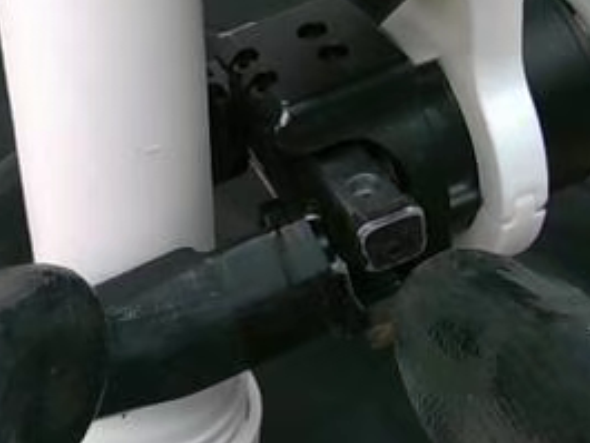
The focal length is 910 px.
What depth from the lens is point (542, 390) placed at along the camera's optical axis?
7.5 centimetres

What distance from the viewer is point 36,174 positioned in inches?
6.35

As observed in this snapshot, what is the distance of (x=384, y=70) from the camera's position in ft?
0.573

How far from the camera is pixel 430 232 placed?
17.9 cm

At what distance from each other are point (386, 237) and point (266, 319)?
2.5cm

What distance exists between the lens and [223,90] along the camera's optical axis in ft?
0.606

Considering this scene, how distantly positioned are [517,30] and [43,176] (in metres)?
0.090

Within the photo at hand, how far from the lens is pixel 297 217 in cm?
17.3

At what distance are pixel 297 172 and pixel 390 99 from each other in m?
0.022

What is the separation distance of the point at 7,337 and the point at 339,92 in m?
0.106

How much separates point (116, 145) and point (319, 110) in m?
0.039

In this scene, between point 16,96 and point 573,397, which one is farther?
point 16,96

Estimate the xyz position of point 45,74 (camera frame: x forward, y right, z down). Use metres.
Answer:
(0.150, -0.042, -0.025)

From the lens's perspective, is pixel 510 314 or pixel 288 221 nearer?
pixel 510 314

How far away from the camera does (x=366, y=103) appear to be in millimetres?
172

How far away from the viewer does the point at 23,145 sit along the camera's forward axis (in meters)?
0.161

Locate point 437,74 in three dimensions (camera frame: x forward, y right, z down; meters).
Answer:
(0.176, 0.026, -0.027)

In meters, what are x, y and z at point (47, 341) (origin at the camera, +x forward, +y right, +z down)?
(0.082, -0.023, 0.011)

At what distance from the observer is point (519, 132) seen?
0.576 feet

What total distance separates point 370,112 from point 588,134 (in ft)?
0.172

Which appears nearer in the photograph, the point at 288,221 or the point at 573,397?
the point at 573,397
